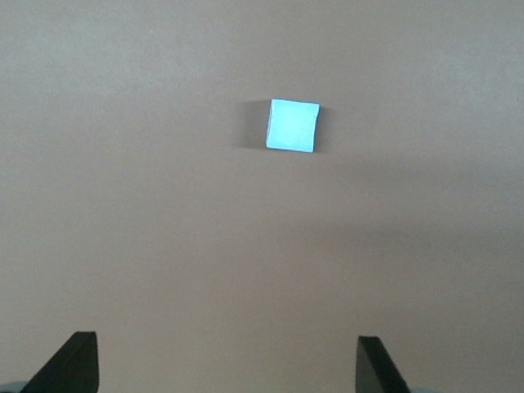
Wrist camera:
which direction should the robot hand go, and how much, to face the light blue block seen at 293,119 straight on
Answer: right 6 centimetres and up 12 centimetres
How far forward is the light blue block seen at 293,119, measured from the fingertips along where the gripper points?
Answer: 41 centimetres
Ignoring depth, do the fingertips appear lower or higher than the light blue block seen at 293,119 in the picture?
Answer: lower
